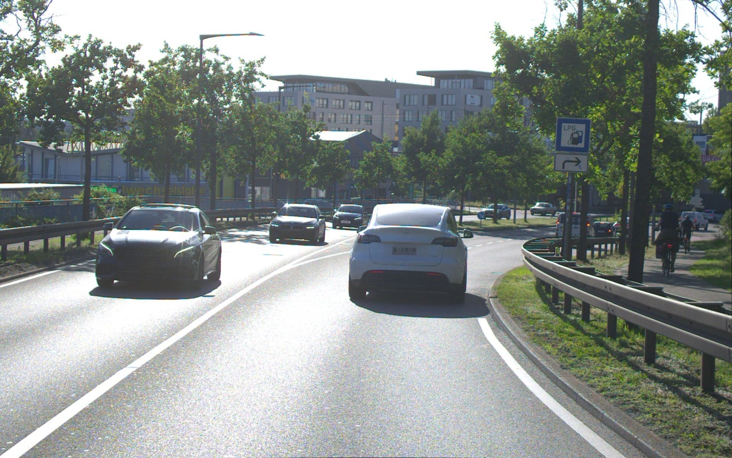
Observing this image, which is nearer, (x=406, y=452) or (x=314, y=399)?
(x=406, y=452)

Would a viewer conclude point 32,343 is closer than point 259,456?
No

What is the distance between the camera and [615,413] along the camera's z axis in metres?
9.56

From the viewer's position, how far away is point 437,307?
20.8m

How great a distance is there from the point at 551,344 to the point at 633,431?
209 inches

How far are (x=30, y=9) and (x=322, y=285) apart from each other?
31.1 ft

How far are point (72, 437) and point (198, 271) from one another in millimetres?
14255

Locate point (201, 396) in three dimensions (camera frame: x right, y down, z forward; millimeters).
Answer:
(-1296, 1364, 10442)

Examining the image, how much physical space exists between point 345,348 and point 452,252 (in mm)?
6270

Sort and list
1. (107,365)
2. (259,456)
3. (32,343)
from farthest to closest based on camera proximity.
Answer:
(32,343) → (107,365) → (259,456)

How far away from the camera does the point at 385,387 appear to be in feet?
36.8

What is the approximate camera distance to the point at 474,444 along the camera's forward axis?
28.2ft

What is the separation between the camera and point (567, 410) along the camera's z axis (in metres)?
10.2

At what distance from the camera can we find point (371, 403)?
33.5 feet

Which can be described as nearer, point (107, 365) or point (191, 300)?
point (107, 365)

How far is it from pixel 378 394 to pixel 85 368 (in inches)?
117

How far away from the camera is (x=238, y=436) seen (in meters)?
8.82

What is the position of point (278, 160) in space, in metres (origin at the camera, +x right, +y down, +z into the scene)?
(-5.13, -3.82, 78.31)

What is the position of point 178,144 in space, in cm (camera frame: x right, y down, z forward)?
(-716, -308, 5054)

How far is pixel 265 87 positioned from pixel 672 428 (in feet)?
188

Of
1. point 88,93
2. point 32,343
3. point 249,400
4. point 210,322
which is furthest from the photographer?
point 88,93

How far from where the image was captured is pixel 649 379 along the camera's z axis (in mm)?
11221

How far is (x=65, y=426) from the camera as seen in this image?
29.4 ft
